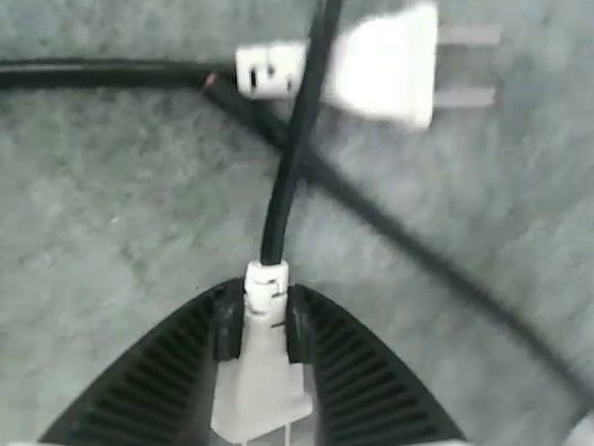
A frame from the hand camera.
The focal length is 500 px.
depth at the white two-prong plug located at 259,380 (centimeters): 12.3
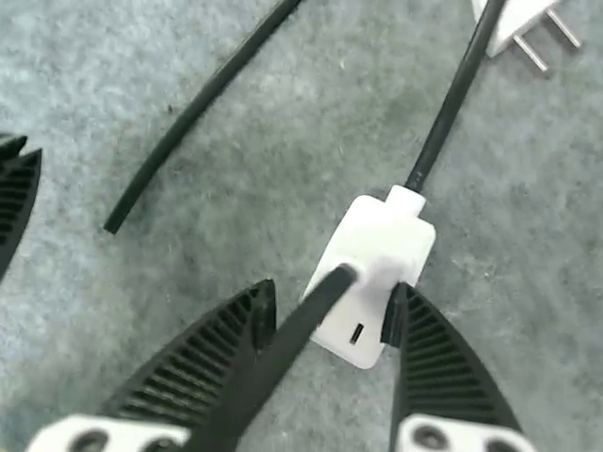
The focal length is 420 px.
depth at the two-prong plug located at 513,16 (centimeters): 13.6
